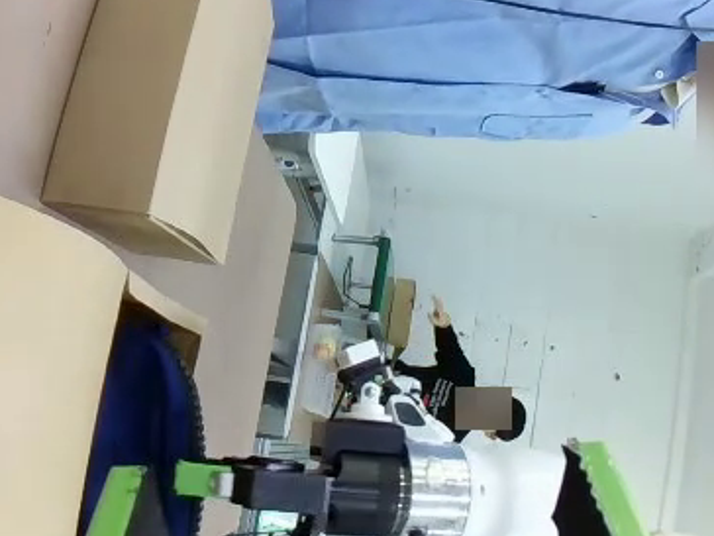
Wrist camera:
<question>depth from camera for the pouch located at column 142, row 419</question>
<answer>508 mm</answer>
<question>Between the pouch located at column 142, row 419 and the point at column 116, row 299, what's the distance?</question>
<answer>130 mm</answer>
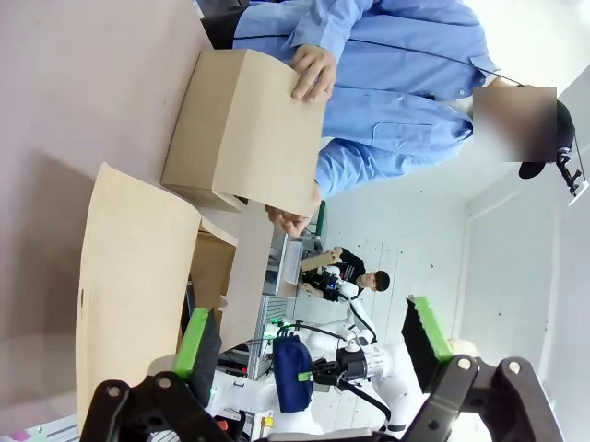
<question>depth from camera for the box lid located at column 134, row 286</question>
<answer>301 mm</answer>
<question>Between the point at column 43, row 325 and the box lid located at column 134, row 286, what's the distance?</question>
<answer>116 mm</answer>
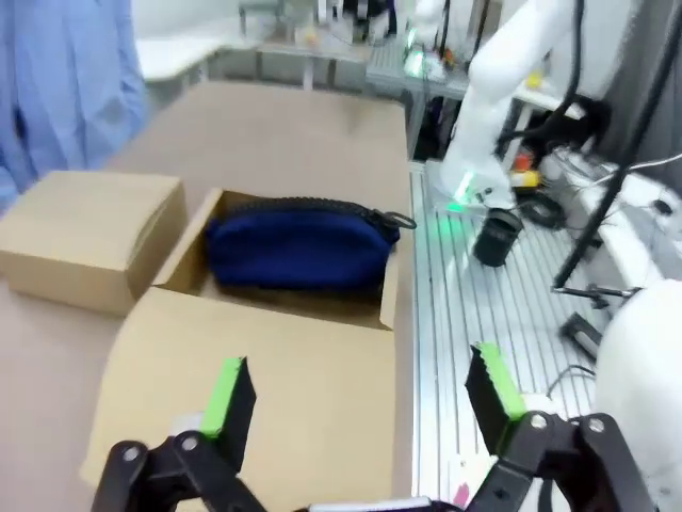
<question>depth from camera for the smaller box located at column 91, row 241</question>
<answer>374 mm</answer>
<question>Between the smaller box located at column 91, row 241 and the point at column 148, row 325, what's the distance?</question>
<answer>144 mm</answer>
